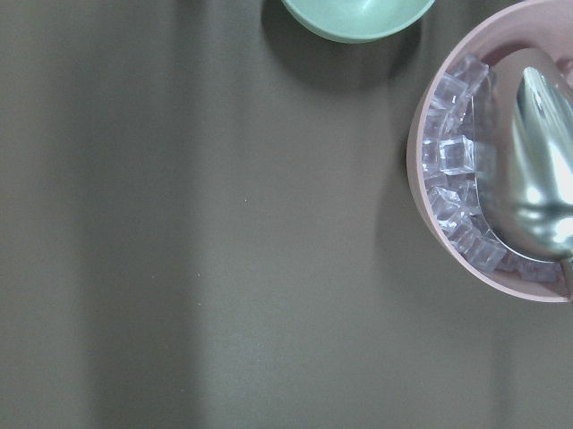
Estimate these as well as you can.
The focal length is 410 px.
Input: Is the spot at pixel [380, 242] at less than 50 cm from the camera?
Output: yes
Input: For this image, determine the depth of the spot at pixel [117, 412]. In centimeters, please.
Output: 34.8 cm
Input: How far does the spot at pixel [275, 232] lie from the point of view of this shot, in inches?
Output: 13.8 in
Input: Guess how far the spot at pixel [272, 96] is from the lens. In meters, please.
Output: 0.343 m
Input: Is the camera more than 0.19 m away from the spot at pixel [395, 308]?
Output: yes
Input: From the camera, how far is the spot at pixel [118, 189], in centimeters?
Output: 33.8 cm
